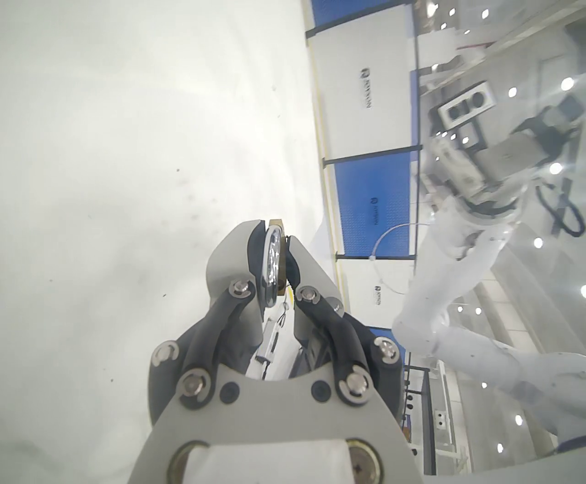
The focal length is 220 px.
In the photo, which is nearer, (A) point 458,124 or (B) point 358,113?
(A) point 458,124

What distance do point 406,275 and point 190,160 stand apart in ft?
12.048

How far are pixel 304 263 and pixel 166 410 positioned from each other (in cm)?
7.6

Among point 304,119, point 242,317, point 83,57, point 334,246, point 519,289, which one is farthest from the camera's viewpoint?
point 519,289

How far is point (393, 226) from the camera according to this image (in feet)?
9.692

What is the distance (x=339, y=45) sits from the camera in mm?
2228

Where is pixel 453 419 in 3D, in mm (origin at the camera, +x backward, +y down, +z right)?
(-3685, 3245, 3114)

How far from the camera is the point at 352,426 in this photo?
0.052 metres

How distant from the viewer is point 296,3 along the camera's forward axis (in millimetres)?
420

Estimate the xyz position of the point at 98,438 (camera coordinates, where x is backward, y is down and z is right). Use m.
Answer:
(-0.126, 0.127, -0.120)

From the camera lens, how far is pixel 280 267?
0.114 metres

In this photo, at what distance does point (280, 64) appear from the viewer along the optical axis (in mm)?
361

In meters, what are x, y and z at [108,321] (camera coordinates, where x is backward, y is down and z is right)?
(-0.135, 0.051, -0.112)

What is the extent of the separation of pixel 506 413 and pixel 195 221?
5.898 meters

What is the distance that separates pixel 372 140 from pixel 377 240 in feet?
4.474

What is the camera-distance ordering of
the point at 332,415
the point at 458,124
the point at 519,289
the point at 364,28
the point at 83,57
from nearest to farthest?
the point at 332,415
the point at 83,57
the point at 458,124
the point at 364,28
the point at 519,289

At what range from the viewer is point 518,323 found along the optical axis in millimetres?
4241

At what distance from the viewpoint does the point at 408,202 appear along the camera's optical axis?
9.128ft

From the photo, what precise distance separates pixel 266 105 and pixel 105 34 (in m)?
0.225

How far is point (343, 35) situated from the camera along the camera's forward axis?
7.132 feet

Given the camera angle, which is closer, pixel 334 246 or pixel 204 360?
pixel 204 360

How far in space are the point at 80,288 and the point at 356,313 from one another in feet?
13.744

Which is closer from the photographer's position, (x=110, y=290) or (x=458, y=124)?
(x=110, y=290)
